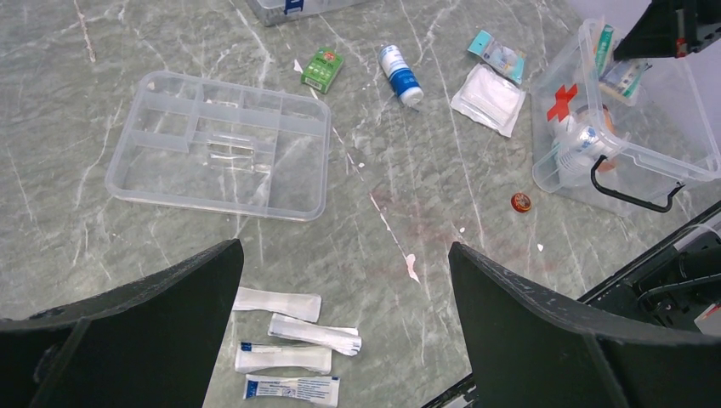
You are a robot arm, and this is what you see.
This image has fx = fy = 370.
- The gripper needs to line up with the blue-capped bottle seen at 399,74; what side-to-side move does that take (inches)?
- 2in right.
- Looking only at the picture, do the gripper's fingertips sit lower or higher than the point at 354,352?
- Higher.
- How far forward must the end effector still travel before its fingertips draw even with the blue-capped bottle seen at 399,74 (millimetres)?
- Approx. 359mm.
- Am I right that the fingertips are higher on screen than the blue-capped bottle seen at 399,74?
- No.
